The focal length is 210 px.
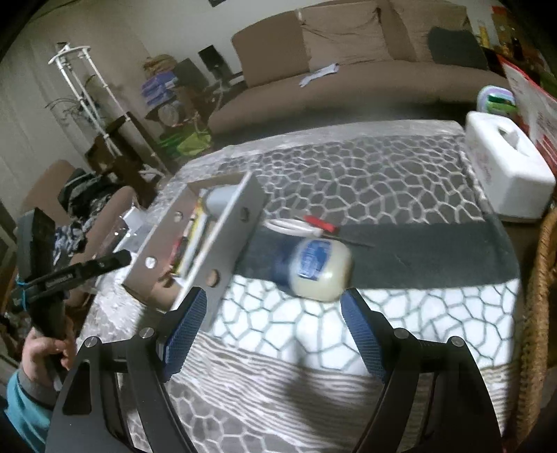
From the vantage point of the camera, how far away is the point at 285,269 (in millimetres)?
230

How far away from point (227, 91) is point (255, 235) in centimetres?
140.2

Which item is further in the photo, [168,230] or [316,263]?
[168,230]

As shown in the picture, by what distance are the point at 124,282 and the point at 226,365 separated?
23.3 centimetres

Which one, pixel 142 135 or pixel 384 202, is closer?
pixel 384 202

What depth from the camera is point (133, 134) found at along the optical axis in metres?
1.33

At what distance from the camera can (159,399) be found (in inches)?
1.70

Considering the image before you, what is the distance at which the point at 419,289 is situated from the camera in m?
0.19

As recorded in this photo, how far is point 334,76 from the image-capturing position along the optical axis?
2.585 ft

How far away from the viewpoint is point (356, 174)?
34.2cm

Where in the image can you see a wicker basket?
(543,314)

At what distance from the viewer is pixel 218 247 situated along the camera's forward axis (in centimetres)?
28.0

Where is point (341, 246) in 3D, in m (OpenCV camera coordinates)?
(0.074, 0.016, 0.226)

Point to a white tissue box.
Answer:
(505, 174)

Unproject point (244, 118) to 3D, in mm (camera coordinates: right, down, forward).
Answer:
(-158, -603, 1032)

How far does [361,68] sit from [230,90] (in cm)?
93.7

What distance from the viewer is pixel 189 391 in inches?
8.17

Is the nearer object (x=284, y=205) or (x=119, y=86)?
(x=284, y=205)

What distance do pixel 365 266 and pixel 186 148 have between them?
5.063 feet

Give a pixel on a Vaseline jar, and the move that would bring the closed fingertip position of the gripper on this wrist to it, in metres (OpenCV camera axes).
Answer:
[319,267], offset (0.045, 0.000, 0.086)

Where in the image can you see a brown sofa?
[348, 52]

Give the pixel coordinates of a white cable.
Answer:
[289,227]
